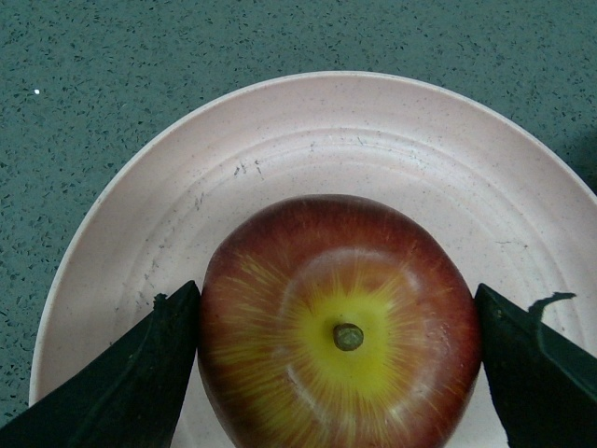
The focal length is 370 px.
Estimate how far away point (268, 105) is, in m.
0.158
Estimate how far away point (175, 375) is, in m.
0.083
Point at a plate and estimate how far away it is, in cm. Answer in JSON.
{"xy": [405, 144], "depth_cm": 17.1}
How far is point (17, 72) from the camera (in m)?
0.184
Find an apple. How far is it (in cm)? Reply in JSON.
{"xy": [339, 324], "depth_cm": 8.3}
